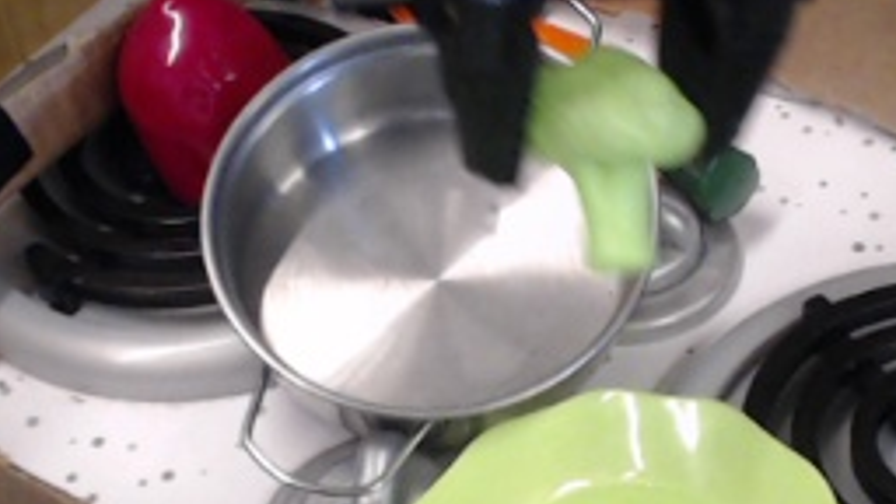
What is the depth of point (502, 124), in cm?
38.0
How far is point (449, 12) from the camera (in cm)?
35.9
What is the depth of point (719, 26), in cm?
37.7
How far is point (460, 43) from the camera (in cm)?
36.2
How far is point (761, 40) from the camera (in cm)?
37.9
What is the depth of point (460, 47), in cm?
36.2
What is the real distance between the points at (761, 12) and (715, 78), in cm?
1.7
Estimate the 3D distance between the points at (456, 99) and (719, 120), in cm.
5.1
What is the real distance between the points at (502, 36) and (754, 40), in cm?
4.7
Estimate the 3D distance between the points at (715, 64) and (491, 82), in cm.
4.1
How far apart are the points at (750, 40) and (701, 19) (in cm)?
1.5
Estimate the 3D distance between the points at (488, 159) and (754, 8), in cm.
5.6
